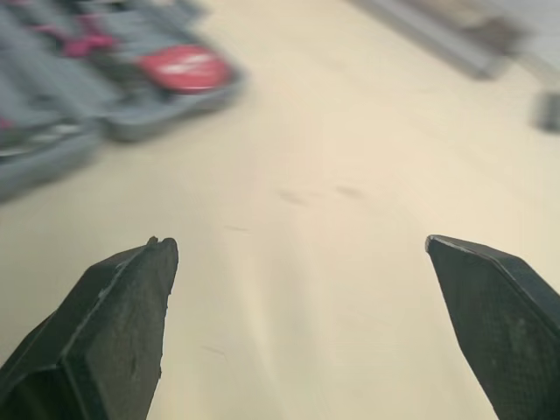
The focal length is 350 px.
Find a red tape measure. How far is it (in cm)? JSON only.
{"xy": [184, 69], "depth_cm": 26.6}
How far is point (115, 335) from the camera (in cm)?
5.9
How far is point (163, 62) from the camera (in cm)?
26.7
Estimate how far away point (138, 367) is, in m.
0.067
